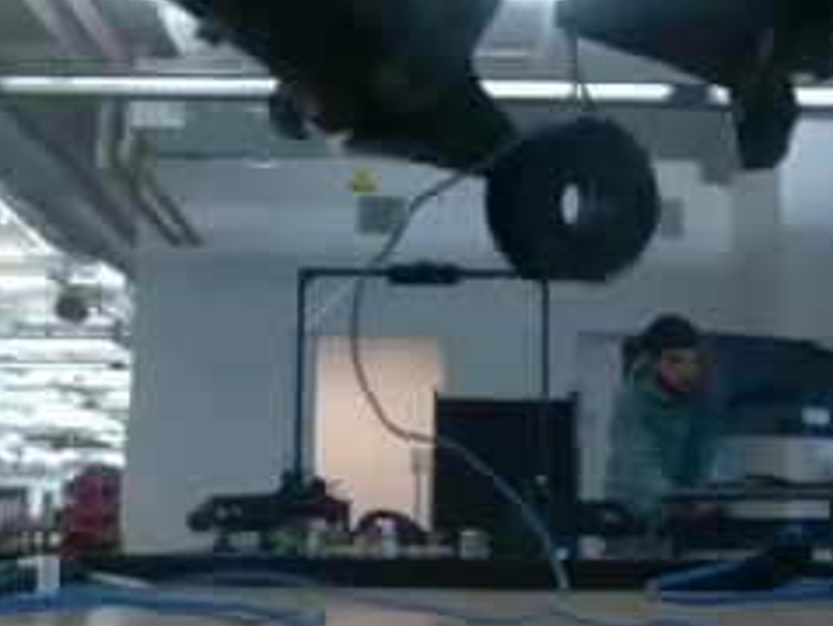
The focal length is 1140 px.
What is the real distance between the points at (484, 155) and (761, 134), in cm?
11.5
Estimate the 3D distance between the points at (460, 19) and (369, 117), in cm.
10.7
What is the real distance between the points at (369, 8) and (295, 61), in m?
0.034
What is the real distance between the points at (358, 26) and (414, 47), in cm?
6.7
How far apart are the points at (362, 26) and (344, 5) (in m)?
0.010
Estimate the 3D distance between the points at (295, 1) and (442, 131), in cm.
7.8
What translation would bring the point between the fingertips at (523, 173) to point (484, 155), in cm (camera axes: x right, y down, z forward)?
-1.8, -0.3, -2.0
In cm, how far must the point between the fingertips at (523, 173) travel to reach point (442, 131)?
5.0
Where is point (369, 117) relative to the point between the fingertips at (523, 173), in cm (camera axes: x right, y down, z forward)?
-6.6, -1.9, -1.9
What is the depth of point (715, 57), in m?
0.431
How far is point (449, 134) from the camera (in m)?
0.464
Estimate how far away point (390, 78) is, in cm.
37.6
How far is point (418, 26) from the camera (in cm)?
37.2
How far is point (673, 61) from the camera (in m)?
0.439
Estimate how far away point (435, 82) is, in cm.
37.7
